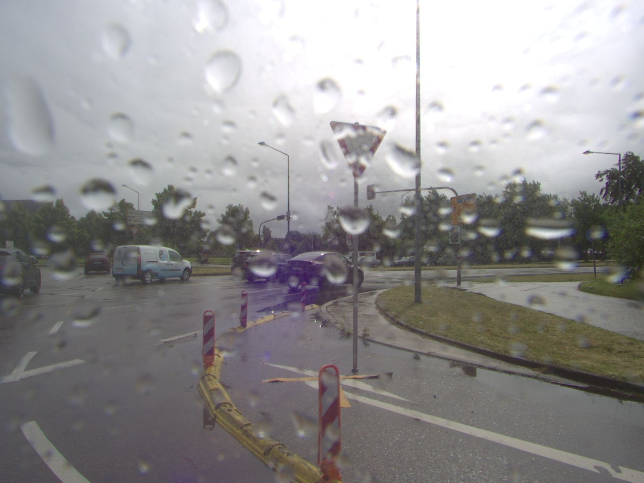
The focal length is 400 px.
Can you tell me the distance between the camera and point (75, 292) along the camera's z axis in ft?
45.3

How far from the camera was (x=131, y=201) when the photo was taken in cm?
5549

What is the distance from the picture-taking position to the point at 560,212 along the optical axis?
7173 cm

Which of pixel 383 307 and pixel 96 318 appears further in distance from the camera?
pixel 383 307

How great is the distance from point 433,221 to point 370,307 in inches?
1868

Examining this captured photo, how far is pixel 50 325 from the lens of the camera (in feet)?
25.5

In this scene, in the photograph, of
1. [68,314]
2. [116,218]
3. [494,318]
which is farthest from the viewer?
[116,218]

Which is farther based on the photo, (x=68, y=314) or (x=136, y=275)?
(x=136, y=275)

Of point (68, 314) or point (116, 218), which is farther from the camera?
point (116, 218)

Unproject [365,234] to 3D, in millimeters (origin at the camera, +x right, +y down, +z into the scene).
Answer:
(5658, -835, 53068)

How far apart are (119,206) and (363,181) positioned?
188 feet

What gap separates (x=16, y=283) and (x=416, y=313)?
36.6 ft

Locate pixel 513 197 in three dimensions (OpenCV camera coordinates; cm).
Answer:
(3066, -670, 6622)

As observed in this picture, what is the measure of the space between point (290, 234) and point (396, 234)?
79.8ft

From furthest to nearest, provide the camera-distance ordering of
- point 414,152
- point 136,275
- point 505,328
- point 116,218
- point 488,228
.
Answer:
point 488,228 > point 116,218 > point 136,275 > point 505,328 > point 414,152

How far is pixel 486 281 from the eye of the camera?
969 inches

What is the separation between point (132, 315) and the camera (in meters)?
9.32

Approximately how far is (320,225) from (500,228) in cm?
2828

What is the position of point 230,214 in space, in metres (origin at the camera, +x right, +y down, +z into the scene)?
(-18.52, -5.17, 78.88)

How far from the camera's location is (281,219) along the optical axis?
44.0 m

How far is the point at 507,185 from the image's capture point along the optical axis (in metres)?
68.9

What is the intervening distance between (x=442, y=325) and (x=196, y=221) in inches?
1897

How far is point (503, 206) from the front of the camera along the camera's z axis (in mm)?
69526
